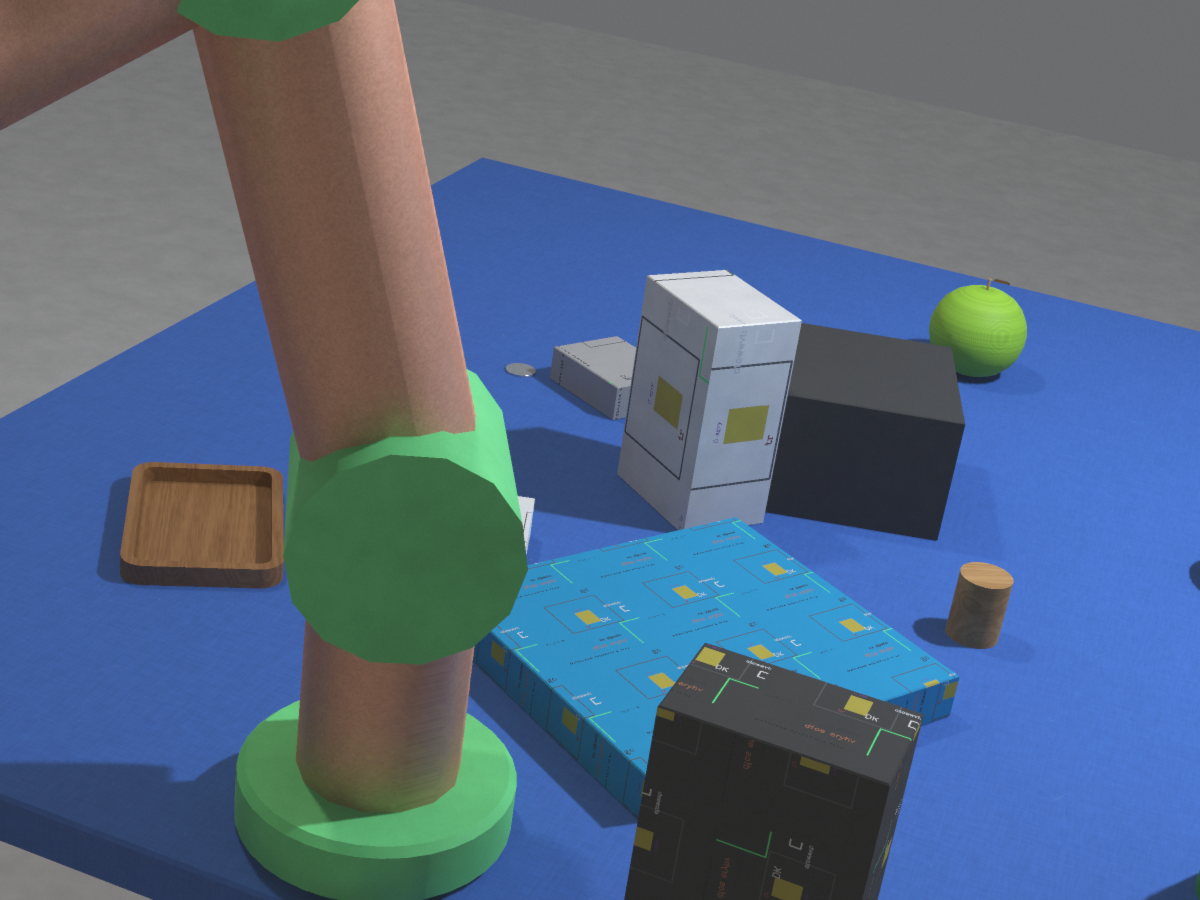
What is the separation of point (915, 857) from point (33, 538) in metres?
0.576

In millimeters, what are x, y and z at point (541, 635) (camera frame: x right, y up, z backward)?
(-34, -108, -1048)

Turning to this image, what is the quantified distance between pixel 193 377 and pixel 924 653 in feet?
2.002

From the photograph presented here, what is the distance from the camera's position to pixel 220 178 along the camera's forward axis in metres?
4.013

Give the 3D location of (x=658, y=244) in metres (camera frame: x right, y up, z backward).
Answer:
(0.059, 0.206, -1.798)

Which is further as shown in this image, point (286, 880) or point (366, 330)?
point (286, 880)

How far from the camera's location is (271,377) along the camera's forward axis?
1.393 m

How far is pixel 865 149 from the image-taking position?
4.949m

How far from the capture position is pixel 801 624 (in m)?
1.099

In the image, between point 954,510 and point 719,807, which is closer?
point 719,807

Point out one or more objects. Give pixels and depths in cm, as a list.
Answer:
- box (654, 618): 108.3 cm

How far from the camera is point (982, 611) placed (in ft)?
3.763

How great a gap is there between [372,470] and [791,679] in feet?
0.673

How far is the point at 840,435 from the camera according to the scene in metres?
1.262

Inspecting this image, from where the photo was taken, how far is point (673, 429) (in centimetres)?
124.2

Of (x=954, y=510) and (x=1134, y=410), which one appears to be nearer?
(x=954, y=510)

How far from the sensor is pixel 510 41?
5547mm

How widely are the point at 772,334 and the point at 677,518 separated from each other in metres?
0.147
